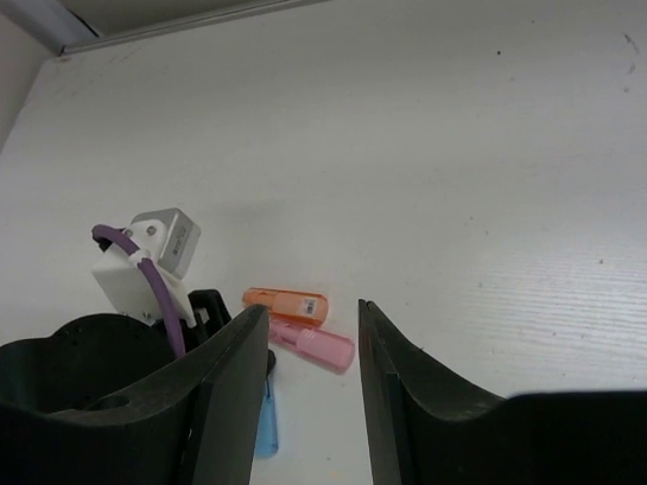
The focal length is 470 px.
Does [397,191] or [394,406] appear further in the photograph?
[397,191]

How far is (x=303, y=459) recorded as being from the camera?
0.367 m

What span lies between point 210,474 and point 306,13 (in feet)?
1.937

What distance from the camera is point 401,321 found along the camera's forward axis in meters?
0.380

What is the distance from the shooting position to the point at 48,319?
21.25 inches

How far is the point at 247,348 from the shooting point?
0.110 metres

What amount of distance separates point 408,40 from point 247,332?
0.458m

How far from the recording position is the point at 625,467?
0.030 meters

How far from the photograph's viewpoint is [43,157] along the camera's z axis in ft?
2.208

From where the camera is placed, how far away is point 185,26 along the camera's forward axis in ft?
2.174

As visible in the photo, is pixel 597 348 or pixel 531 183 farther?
pixel 531 183

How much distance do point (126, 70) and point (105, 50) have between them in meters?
0.083

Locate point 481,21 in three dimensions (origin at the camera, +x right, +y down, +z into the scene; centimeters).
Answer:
(15.7, -22.0, 46.7)

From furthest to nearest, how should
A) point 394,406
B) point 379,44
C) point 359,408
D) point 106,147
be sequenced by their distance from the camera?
point 106,147
point 379,44
point 359,408
point 394,406

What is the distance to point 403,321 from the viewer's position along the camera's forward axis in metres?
0.380

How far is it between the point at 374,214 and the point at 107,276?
0.236 m

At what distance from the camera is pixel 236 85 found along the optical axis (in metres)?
0.571

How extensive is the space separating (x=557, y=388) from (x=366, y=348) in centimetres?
26.5

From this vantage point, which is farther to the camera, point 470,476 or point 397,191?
point 397,191

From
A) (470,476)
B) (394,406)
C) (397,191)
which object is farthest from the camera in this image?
(397,191)

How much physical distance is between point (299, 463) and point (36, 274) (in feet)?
1.378

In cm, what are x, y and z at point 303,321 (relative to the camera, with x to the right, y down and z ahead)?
(-1.7, 6.9, 40.8)

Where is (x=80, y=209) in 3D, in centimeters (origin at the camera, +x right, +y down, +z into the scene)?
(-30.8, -4.2, 59.5)
